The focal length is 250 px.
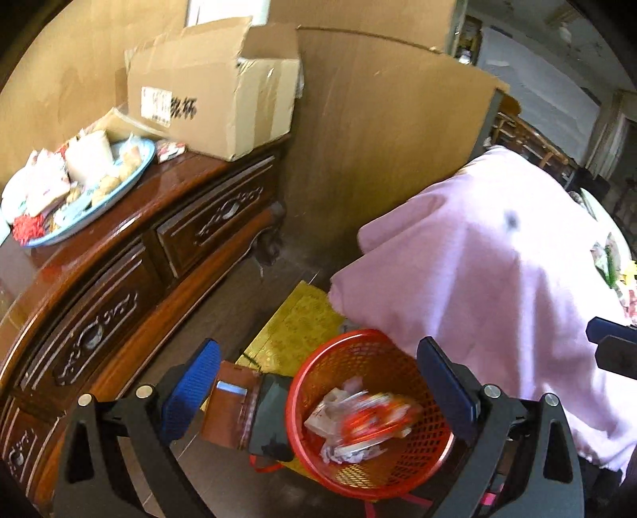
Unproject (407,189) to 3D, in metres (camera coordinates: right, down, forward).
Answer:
(0.198, -0.184, 0.510)

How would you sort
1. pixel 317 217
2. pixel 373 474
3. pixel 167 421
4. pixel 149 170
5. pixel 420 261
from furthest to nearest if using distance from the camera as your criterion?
pixel 317 217 > pixel 149 170 > pixel 373 474 > pixel 420 261 > pixel 167 421

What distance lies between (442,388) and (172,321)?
1.571 ft

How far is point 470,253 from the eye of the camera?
0.674 feet

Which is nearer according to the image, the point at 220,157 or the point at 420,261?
the point at 420,261

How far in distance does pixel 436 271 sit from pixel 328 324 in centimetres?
31.4

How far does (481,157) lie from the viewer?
371mm

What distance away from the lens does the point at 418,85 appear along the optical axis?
0.347 metres

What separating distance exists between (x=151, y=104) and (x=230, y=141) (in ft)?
0.817

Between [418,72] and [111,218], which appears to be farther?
[418,72]

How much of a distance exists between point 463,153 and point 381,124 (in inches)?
7.11

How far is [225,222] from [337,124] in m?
0.327

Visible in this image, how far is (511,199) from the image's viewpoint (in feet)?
0.735

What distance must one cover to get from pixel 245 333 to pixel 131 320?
1.109 ft

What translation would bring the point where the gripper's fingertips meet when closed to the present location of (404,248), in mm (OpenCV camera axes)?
(92, -59, 124)

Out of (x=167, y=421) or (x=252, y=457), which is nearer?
(x=167, y=421)

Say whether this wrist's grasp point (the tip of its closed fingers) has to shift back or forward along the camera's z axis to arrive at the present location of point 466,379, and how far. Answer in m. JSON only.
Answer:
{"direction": "back", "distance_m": 0.058}

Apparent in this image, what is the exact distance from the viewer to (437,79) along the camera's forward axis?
319mm

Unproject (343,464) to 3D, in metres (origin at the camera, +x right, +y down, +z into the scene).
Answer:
(0.038, 0.313, 0.306)

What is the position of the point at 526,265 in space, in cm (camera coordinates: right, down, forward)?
(19.5, -0.6, 17.0)

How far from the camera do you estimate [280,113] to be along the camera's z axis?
404 millimetres

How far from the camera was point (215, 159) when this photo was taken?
0.372 metres

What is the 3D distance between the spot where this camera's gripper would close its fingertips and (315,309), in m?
0.391

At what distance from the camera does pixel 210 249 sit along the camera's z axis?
0.461 meters

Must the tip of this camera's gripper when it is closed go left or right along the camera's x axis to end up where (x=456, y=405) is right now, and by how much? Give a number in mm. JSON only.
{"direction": "right", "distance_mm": 49}

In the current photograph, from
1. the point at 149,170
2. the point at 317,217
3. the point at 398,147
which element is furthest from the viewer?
the point at 317,217

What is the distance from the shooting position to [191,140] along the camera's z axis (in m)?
0.361
